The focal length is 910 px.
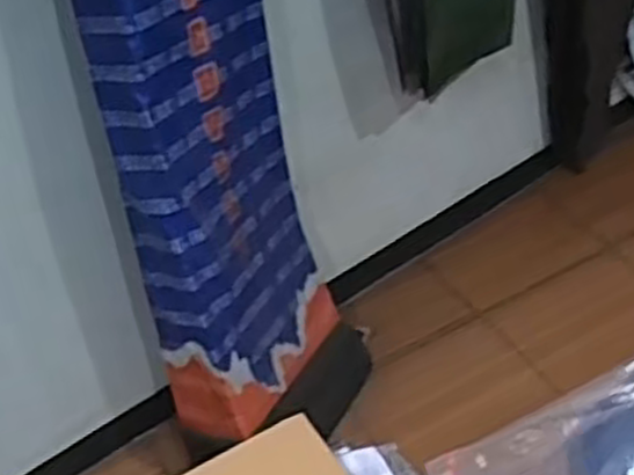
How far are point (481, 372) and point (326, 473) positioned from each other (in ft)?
4.24

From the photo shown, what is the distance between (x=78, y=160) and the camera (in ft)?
5.64

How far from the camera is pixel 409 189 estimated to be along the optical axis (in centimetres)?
216.5

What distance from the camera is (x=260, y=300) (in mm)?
1763

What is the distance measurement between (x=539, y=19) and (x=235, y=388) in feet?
3.85

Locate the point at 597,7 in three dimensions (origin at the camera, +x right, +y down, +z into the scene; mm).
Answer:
(660, -539, 2127)

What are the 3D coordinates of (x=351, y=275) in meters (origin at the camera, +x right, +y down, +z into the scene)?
(0.083, 0.090, 2.127)

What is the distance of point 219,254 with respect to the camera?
1624mm

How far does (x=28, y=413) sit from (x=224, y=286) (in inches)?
20.70

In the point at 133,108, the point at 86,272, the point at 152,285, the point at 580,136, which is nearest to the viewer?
the point at 133,108

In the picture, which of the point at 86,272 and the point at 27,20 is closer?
the point at 27,20

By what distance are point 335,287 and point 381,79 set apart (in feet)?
1.60

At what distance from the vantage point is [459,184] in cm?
223.5

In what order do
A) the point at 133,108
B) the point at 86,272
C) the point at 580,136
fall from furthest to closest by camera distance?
the point at 580,136 > the point at 86,272 > the point at 133,108

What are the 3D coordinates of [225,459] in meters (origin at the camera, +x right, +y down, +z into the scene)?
(-0.071, 0.173, 0.703)

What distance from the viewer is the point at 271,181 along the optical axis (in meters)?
1.80

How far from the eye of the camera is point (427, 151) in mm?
2158

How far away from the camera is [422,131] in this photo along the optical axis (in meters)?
2.14

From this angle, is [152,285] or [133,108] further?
[152,285]

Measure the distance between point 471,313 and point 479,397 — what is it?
36.9 cm

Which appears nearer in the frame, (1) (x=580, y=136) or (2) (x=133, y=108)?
(2) (x=133, y=108)

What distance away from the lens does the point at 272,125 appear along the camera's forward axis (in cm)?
179.7

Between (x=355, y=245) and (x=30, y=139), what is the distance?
774mm
